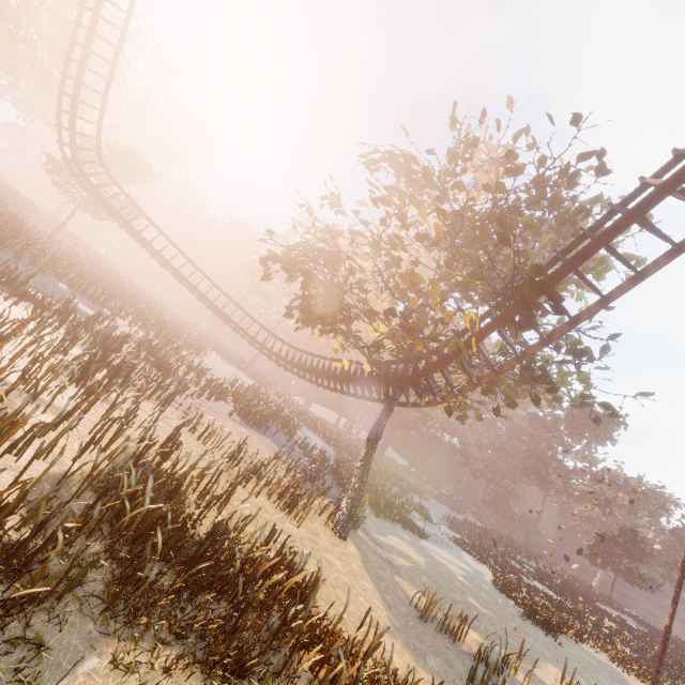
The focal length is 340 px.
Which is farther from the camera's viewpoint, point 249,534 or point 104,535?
point 249,534

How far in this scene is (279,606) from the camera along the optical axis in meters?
7.45

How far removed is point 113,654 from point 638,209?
1356cm

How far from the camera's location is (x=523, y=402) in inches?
2975

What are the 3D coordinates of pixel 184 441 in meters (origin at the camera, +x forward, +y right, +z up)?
(12.26, -5.65, -3.54)

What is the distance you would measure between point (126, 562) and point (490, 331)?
1103 cm

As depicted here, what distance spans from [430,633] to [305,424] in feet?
96.3

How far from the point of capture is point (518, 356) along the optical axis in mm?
10969

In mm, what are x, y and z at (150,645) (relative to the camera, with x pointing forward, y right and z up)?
(5113, -2868, -4530)

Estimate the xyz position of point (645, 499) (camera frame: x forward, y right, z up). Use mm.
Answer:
(58062, 51440, -26582)

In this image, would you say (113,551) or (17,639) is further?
(113,551)

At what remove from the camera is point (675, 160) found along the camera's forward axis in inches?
361

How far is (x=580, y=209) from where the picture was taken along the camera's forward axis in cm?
1329

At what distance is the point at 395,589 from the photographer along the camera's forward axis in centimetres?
1354

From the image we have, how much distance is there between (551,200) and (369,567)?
1705cm

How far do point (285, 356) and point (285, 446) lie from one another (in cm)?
843

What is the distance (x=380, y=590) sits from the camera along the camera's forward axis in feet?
41.1

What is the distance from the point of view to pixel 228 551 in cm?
791

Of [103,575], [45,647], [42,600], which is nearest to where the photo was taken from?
[45,647]

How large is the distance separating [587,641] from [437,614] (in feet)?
50.0

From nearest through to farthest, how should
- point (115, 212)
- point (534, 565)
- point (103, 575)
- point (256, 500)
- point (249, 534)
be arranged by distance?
1. point (103, 575)
2. point (249, 534)
3. point (256, 500)
4. point (115, 212)
5. point (534, 565)

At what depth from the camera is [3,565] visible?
439cm

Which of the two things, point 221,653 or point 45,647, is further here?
point 221,653
